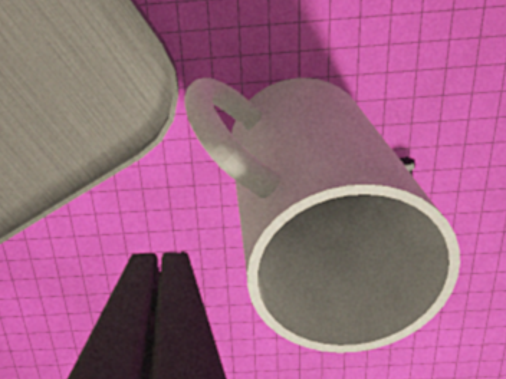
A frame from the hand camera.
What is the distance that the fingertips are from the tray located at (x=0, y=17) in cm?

Around 16.7 cm, I'd say.

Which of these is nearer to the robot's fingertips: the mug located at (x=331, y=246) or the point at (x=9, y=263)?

Nearer: the mug located at (x=331, y=246)

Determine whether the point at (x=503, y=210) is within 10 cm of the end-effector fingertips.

Nope

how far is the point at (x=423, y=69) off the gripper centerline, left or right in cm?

Roughly 11.3 cm right for the point at (x=423, y=69).

